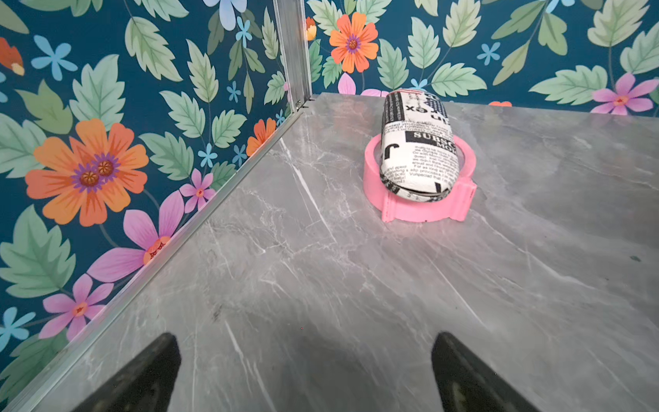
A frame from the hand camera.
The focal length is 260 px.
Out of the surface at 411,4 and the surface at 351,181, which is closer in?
the surface at 351,181

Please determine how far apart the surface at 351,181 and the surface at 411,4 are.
approx. 0.28 metres

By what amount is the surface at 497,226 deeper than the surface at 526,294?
approx. 0.05 metres

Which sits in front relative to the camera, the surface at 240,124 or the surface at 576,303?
the surface at 576,303

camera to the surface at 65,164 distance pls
approx. 0.22 metres

